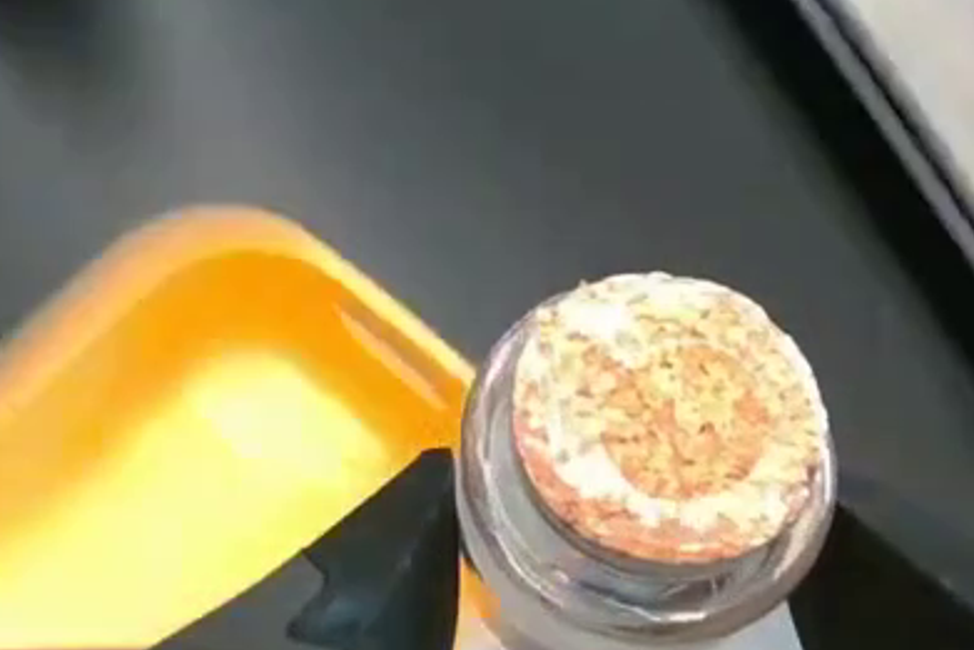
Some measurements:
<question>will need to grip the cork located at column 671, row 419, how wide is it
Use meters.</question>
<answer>Something like 0.031 m.</answer>
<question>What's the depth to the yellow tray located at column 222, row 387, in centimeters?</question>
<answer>The depth is 22.6 cm.</answer>
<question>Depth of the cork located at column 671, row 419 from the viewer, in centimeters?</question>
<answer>Its depth is about 7.8 cm.</answer>
